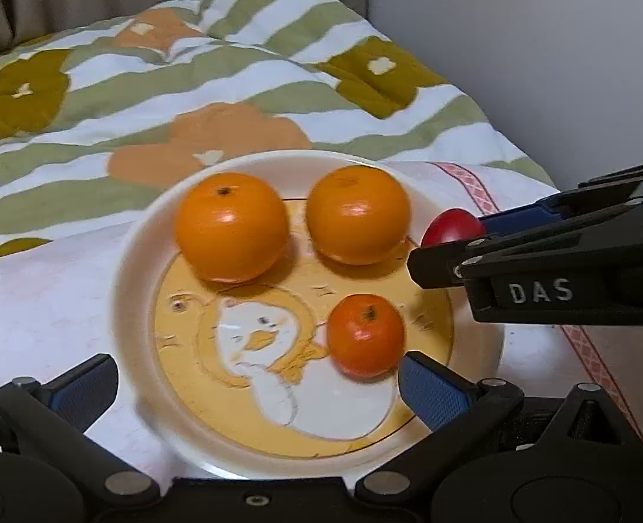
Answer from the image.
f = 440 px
measured depth of the spot at 16,270 (mm) = 239
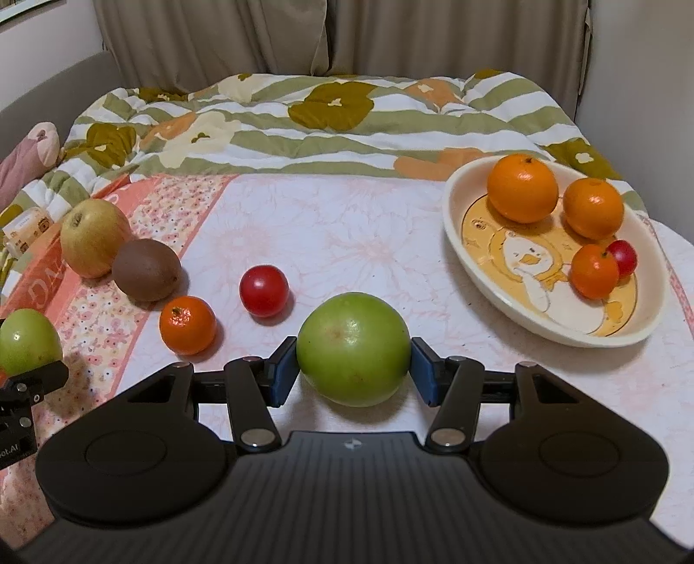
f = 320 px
measured depth of the spot at 574,145 (mm) = 668
